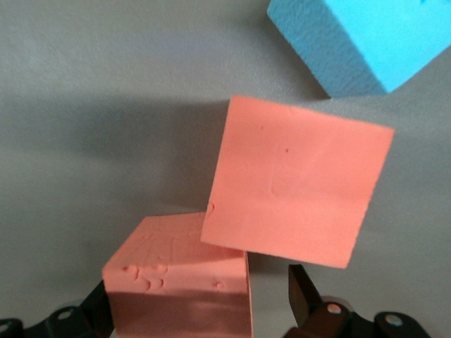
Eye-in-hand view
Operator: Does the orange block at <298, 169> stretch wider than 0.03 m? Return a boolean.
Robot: True
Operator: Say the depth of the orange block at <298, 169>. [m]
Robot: 0.100 m, roughly.
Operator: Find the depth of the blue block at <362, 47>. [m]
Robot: The blue block at <362, 47> sits about 0.093 m away.
